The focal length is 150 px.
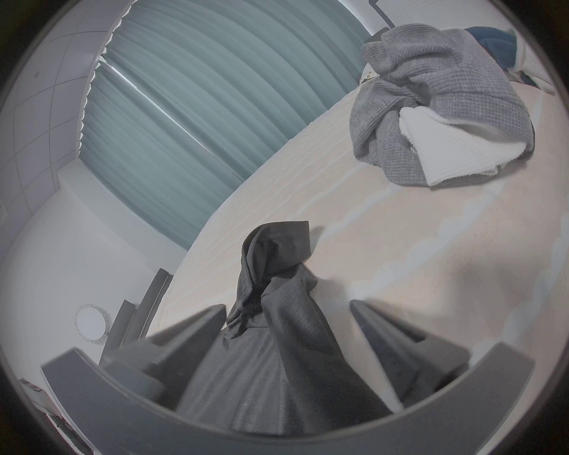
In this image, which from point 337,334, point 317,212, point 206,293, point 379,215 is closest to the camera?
point 337,334

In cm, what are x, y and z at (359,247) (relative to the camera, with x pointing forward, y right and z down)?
(12.6, 6.6, 1.7)

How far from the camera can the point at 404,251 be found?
0.09 metres

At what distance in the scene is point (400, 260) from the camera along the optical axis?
93 millimetres

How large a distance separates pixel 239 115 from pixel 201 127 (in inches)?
14.17

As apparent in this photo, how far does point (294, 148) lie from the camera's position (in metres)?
0.62

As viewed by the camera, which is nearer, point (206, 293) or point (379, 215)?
point (379, 215)

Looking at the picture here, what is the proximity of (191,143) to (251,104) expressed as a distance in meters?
0.66

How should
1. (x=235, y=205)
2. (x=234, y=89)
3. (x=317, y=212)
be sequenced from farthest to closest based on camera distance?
(x=234, y=89) → (x=235, y=205) → (x=317, y=212)

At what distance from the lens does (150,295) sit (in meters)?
1.52

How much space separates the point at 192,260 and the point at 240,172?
976 mm

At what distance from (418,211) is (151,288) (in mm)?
2548

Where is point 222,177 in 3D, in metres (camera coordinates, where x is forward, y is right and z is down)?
(1.421, -0.615, -0.496)

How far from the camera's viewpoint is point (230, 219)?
1.904 ft

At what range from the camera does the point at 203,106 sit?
97.6 cm

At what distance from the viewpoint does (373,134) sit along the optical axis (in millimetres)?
157

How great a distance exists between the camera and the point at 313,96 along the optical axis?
0.94 meters

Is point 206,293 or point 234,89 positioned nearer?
point 206,293

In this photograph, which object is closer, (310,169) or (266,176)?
(310,169)

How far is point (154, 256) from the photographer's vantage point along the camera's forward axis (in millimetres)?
1804

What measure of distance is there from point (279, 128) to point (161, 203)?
5.560 ft

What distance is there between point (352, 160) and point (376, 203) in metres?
0.12

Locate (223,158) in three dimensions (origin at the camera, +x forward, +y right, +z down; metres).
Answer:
(1.288, -0.559, -0.644)
